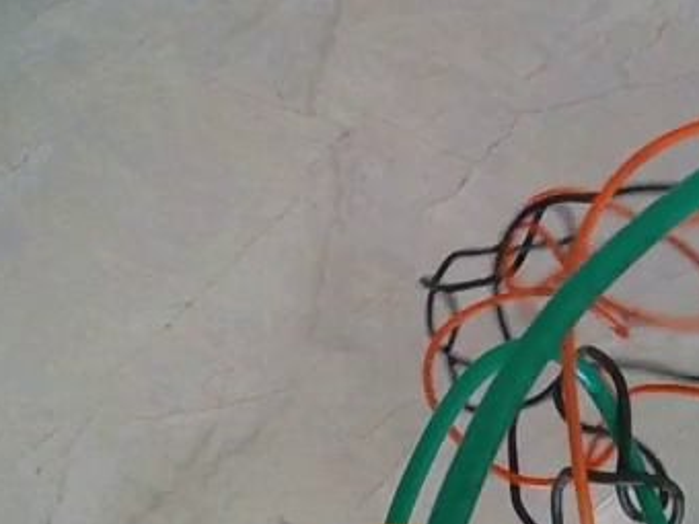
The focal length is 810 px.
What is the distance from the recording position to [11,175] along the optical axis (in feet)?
0.991

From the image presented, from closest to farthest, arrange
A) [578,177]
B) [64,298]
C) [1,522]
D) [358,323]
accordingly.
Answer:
[1,522] → [64,298] → [358,323] → [578,177]

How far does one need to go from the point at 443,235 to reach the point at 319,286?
5.7 centimetres

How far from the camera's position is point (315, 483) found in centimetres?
30.1

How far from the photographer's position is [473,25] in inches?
14.30

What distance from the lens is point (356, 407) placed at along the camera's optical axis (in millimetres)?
311

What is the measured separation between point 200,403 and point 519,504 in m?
0.130

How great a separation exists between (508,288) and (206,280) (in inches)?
4.88

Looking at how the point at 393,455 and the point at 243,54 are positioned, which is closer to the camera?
the point at 393,455

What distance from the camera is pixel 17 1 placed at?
0.317m

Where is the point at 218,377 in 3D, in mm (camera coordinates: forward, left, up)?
(302, 48, -43)

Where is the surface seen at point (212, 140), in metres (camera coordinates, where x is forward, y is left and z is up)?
(0.323, 0.053, 0.048)

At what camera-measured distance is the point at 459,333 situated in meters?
0.327

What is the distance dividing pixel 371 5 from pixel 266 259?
0.125 metres

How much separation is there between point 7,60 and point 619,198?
0.260 meters

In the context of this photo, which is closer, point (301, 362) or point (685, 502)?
point (301, 362)

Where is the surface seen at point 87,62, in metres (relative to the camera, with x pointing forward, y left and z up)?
(0.318, 0.101, 0.077)

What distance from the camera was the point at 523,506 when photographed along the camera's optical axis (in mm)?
315

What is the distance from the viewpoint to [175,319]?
304 mm

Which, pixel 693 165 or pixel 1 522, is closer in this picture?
pixel 1 522

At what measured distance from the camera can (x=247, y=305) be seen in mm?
311

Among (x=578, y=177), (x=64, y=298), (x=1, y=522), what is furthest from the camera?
(x=578, y=177)

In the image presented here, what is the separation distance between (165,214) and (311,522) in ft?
0.418
